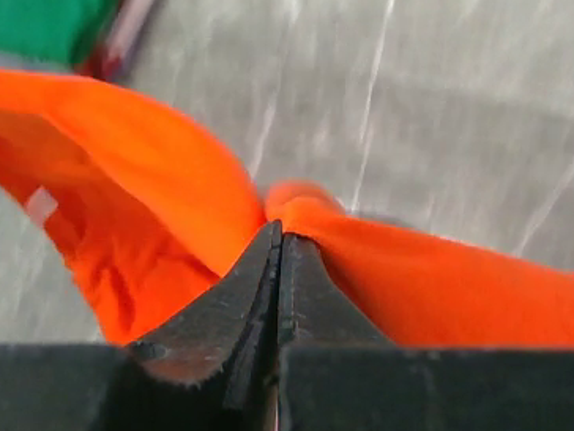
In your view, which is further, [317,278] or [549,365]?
[317,278]

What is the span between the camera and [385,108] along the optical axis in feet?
1.71

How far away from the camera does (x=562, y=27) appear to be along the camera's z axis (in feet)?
1.51

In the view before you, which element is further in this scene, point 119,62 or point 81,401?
point 119,62

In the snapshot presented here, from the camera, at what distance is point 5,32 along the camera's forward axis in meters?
0.69

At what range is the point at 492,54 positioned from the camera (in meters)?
0.48

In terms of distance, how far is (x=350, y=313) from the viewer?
9.3 centimetres

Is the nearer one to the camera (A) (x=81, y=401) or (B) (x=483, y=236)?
(A) (x=81, y=401)

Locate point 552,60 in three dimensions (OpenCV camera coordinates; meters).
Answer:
(0.203, -0.118, 0.458)

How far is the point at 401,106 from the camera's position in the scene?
51.5 cm

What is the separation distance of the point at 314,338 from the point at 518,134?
16.65 inches

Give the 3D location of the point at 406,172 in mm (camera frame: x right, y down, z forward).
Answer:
(97, -35, 501)

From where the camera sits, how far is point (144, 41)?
692 millimetres

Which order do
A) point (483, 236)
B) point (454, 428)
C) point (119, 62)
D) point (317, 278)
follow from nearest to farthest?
point (454, 428) → point (317, 278) → point (483, 236) → point (119, 62)

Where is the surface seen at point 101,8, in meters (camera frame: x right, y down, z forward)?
(-0.195, -0.217, 0.640)

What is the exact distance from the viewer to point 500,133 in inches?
18.40

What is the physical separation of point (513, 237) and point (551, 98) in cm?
10.9

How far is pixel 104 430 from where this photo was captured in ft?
0.11

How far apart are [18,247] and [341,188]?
40.7 cm

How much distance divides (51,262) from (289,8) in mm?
374

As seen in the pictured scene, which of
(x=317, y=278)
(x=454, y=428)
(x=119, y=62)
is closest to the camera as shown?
(x=454, y=428)

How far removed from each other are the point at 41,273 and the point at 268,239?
62.1cm
